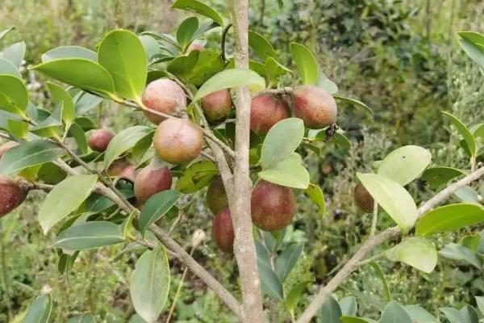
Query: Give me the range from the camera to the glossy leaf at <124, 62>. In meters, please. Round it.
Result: 0.71 meters, roughly.
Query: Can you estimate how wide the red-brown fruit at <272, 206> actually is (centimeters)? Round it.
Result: I'd put it at 4 centimeters.
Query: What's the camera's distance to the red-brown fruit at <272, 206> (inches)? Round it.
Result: Around 30 inches.
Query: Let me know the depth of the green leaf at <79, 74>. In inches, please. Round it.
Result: I'd say 27 inches.
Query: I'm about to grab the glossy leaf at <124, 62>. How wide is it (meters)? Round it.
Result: 0.03 meters
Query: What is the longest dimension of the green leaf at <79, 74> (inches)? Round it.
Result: My estimate is 2 inches.
